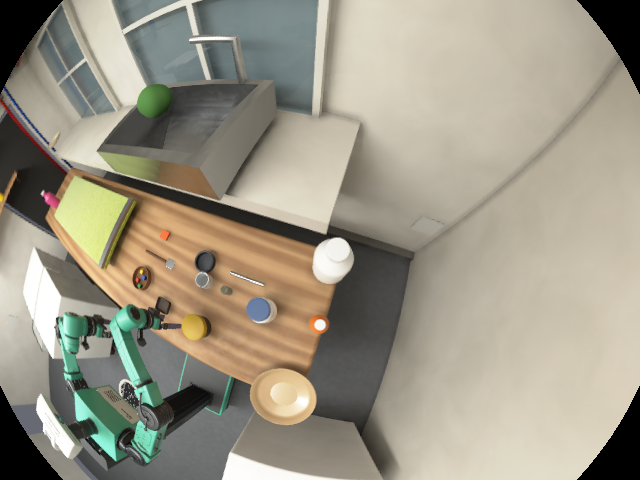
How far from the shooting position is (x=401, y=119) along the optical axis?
0.719 meters

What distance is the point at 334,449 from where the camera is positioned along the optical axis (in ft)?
2.682

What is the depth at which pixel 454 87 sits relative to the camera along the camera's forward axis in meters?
0.496

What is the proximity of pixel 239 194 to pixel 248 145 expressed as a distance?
17.1 centimetres

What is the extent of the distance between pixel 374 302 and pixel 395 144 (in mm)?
1277

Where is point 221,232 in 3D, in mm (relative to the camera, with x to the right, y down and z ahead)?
(-466, -36, 930)

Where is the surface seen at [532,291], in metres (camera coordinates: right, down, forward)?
(0.773, 0.187, 0.475)

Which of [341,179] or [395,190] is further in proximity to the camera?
[395,190]

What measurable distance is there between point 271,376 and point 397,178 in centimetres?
112.0

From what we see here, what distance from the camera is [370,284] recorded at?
5.713ft

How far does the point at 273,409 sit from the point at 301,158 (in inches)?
38.74

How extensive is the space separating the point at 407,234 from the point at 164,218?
1.653 m

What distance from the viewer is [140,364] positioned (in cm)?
37.5

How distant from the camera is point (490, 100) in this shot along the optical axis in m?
0.463

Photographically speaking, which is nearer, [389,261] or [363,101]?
[363,101]

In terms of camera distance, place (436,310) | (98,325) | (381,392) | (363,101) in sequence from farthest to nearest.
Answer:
(381,392) → (436,310) → (363,101) → (98,325)

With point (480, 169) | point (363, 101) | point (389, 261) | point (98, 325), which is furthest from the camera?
point (389, 261)

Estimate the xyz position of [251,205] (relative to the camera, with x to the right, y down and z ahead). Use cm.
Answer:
(-22.0, -11.1, 65.1)

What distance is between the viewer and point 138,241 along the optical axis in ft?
2.881

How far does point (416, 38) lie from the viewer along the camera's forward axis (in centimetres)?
39.4

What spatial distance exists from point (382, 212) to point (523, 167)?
3.115 ft

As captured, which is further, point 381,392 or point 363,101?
point 381,392

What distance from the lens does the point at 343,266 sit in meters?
0.705
